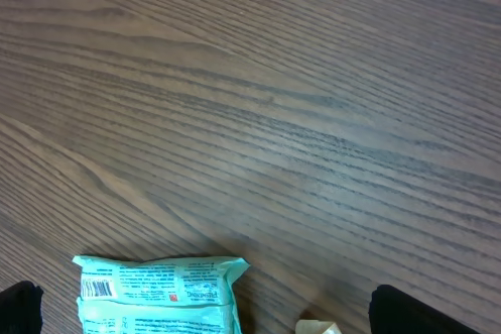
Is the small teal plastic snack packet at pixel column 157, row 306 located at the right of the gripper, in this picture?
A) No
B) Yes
A)
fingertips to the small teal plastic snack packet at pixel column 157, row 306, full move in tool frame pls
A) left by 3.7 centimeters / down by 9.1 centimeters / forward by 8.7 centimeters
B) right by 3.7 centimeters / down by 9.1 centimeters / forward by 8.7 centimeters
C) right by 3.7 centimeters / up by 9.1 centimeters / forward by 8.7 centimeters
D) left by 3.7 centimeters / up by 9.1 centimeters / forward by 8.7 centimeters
A)
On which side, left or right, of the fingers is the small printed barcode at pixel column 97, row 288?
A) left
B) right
A)
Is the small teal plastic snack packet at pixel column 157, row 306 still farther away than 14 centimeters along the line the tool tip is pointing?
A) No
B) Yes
A)
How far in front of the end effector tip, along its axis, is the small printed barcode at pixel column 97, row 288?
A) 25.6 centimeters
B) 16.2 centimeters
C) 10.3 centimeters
C)
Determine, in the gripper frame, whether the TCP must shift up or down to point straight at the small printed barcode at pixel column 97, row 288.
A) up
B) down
B)
